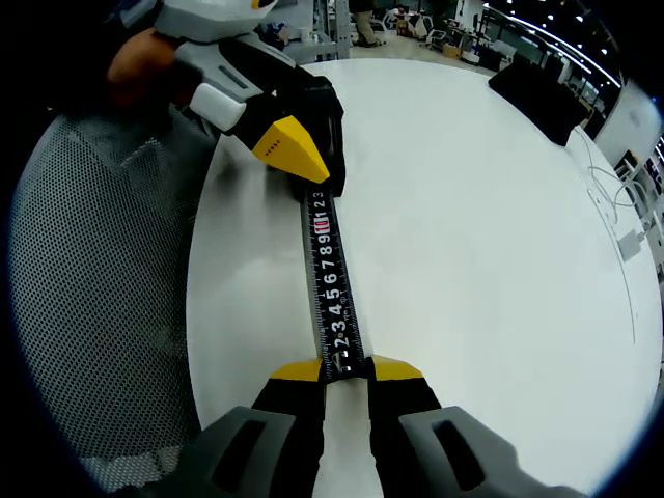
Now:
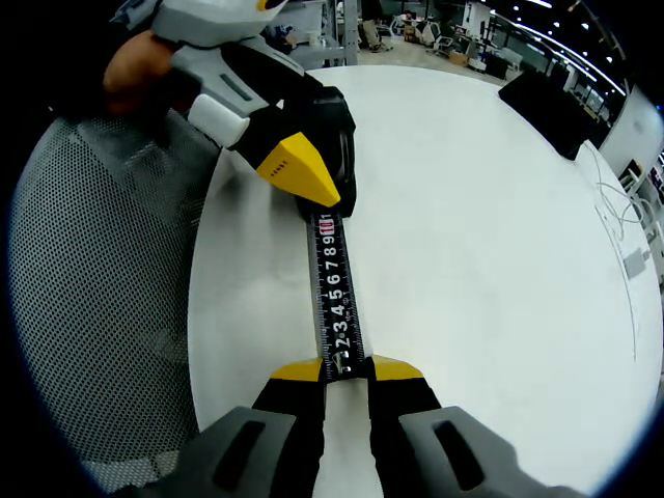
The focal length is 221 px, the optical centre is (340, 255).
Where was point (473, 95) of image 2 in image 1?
[465, 86]
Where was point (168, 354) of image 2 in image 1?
[166, 346]
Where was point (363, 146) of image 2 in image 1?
[357, 135]
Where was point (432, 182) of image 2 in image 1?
[427, 166]
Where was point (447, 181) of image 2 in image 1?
[442, 165]
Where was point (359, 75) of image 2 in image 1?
[352, 68]
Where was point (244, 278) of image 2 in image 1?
[243, 265]
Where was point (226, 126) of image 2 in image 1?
[225, 110]
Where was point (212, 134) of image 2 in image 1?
[212, 118]
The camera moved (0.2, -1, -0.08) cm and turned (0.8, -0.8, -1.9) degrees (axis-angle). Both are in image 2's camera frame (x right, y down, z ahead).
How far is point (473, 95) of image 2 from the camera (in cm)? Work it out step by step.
In image 1: (465, 86)
Lens distortion: too large to triangulate
Depth by eye ≈ 30.2 cm
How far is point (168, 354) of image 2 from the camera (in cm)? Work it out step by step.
In image 1: (166, 346)
Lens distortion: too large to triangulate
Depth by eye ≈ 12.6 cm
